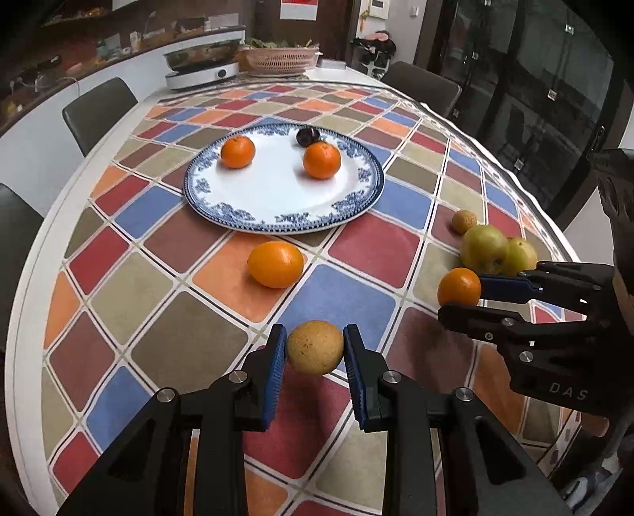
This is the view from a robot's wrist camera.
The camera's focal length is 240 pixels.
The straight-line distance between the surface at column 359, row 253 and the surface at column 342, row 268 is 2 centimetres.
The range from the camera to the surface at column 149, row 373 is 13 centimetres.
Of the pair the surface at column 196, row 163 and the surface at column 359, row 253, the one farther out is the surface at column 196, row 163.
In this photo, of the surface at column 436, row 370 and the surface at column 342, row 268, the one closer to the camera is the surface at column 436, row 370.
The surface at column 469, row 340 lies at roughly 16 centimetres from the camera.
